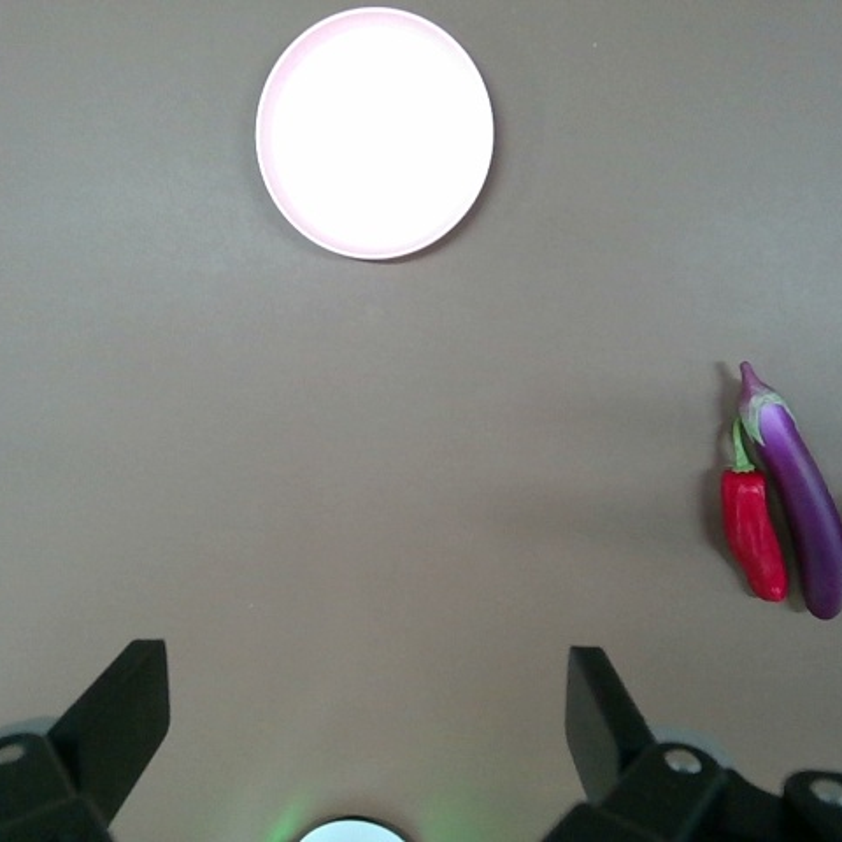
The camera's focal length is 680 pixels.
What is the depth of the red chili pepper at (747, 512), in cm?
55.9
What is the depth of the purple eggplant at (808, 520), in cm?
61.8
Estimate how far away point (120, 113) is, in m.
0.59
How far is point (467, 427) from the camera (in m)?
0.63
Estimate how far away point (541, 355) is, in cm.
61.1
